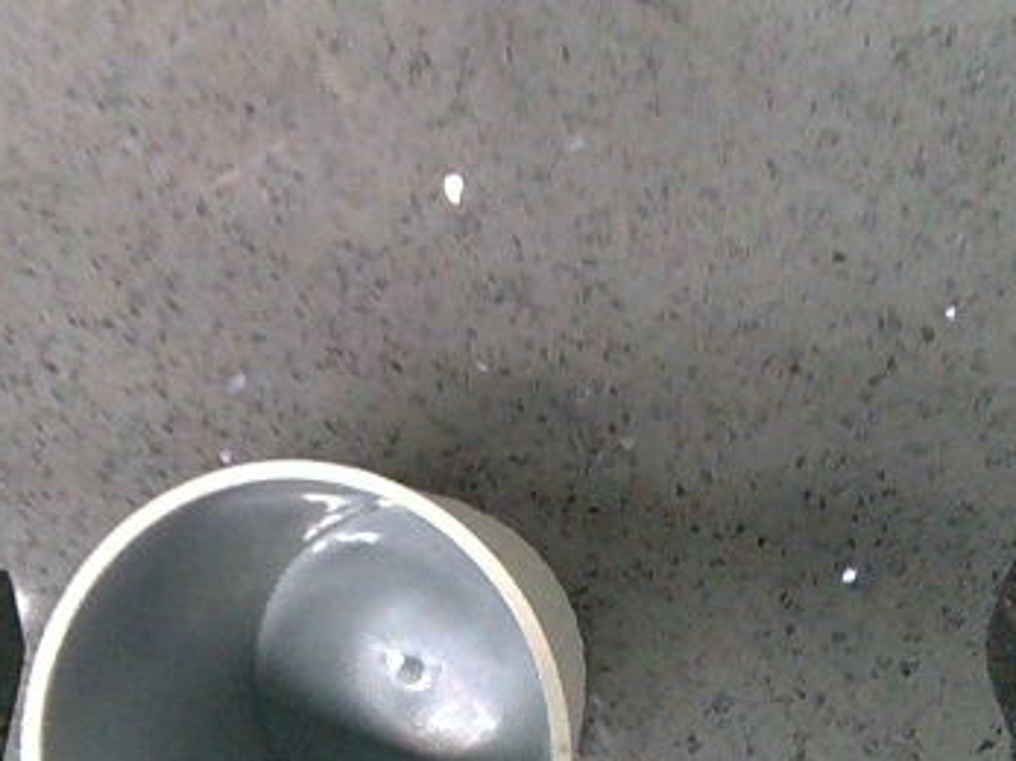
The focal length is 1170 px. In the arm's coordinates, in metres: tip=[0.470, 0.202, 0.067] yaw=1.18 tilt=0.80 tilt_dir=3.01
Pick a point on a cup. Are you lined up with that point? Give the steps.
Cup: pixel (303, 715)
Where the gripper would land, going straight down: (554, 615)
Offset right in the picture ≈ -0.065 m
Offset up in the picture ≈ -0.021 m
Picture right, in the arm's axes = (cos(yaw), sin(yaw)) = (cos(1.18), sin(1.18)) = (0.381, 0.925)
Picture up, in the arm's axes = (-sin(yaw), cos(yaw)) = (-0.925, 0.381)
Move = offset right × picture right + offset up × picture up = -0.065 × (0.381, 0.925) + (-0.021) × (-0.925, 0.381) = (-0.005, -0.068) m
New position = tip + move = (0.470, 0.202) + (-0.005, -0.068) = (0.465, 0.134) m
Distance to move = √((-0.005)² + (-0.068)²) = 0.068 m
Lined up (within 0.02 m)? 0.068 ≥ 0.02, so no
